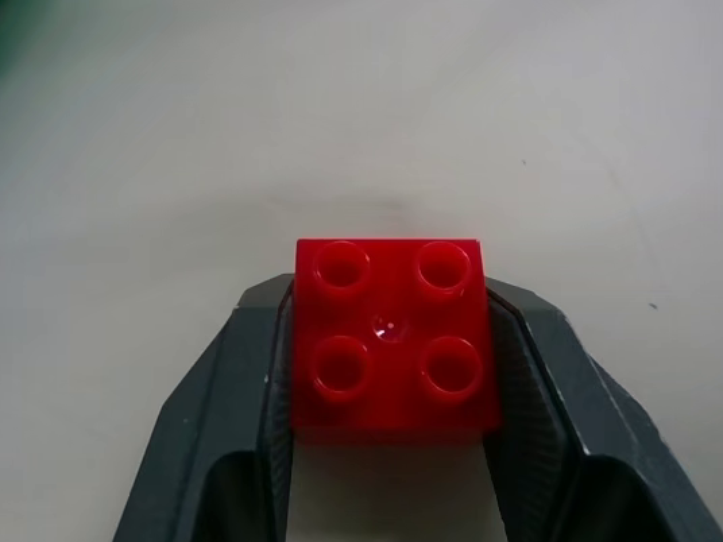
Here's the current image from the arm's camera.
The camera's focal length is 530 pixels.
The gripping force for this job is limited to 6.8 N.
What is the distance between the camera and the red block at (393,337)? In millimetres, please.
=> 84mm.
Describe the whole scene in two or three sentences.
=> A red toy brick with four studs on top is between the two dark grey fingers of a gripper. Behind it is a plain, pale surface with a couple of tiny dark specks. A blurry green patch shows in the top left corner.
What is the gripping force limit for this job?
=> The gripping force limit is 6.8 N.
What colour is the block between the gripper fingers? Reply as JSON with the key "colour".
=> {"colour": "red"}
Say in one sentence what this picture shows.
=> A red toy brick with four round studs sits between two dark gripper fingers above a pale surface.
